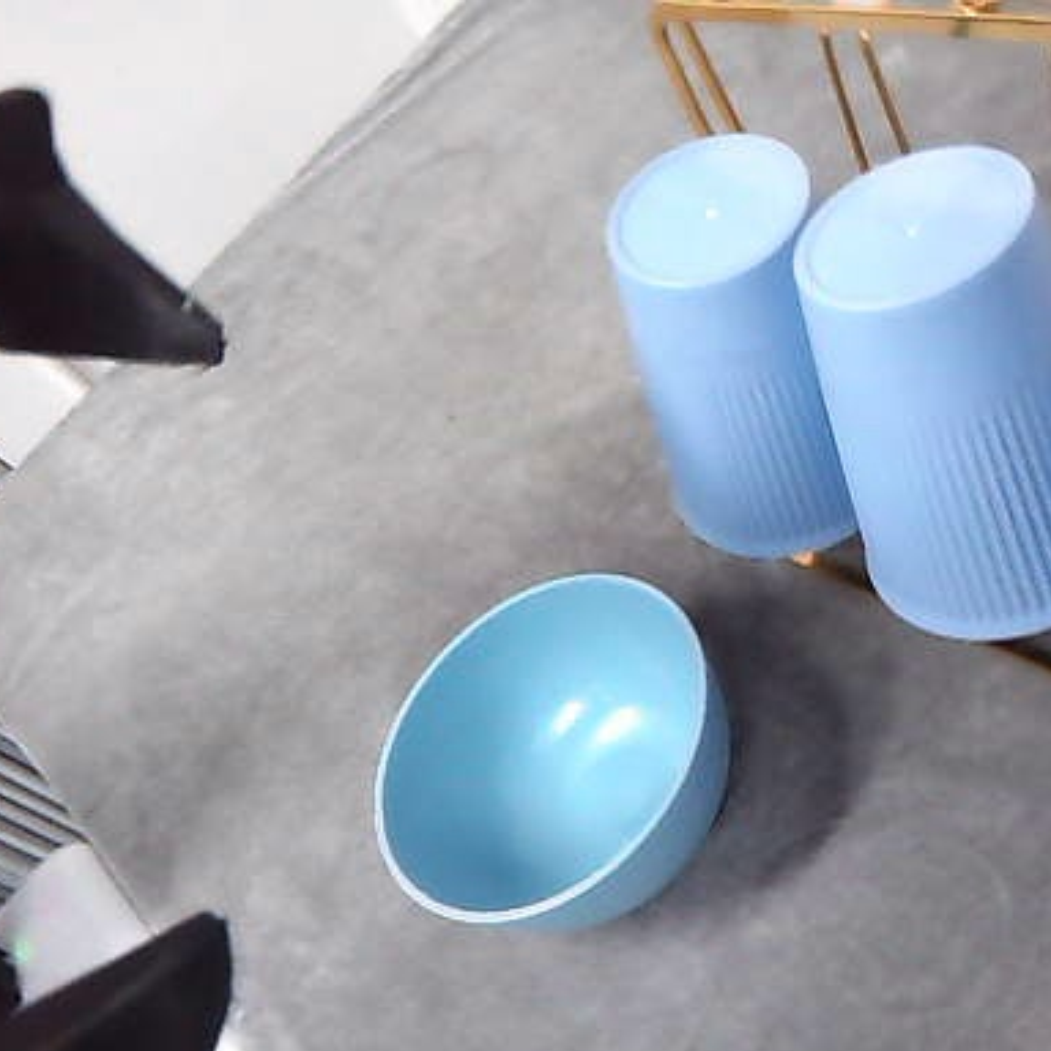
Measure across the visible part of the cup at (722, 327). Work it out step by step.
True size ≈ 12.4 cm
Edge pixels: (698, 140), (753, 555)
Apparent size = √((753 − 698)² + (555 − 140)²) = 419 px
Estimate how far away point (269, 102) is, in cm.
86.4
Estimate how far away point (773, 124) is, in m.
0.60
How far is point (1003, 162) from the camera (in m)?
0.28
